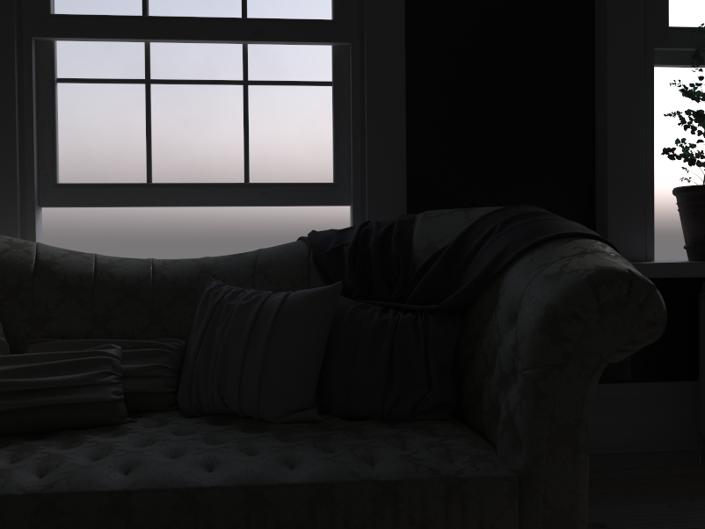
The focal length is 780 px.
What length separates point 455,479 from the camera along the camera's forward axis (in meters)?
1.97

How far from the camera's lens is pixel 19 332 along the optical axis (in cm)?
273

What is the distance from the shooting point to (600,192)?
11.9ft

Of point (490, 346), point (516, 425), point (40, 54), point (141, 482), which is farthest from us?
point (40, 54)

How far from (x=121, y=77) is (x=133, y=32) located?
8.0 inches

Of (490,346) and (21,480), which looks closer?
(21,480)

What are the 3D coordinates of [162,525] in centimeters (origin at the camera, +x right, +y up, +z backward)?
(-46, -63, -188)

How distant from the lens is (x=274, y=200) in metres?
3.49

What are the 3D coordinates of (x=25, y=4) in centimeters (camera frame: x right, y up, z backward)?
(-139, 110, -330)

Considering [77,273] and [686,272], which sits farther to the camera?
[686,272]

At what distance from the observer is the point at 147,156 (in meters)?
3.44

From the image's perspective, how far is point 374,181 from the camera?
345cm

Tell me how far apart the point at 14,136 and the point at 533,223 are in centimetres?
220

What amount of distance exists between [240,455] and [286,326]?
0.53m

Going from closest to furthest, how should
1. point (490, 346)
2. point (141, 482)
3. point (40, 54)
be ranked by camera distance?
point (141, 482)
point (490, 346)
point (40, 54)

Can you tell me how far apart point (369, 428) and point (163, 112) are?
1838mm

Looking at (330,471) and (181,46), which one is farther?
(181,46)

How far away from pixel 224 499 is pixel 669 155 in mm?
2555

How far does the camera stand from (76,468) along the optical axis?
1.97 m

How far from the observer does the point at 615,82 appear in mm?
3555

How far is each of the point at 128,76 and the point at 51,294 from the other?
1.15m

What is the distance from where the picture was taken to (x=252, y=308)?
8.42 ft

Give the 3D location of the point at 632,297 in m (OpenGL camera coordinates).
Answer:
(0.71, -0.08, -1.96)
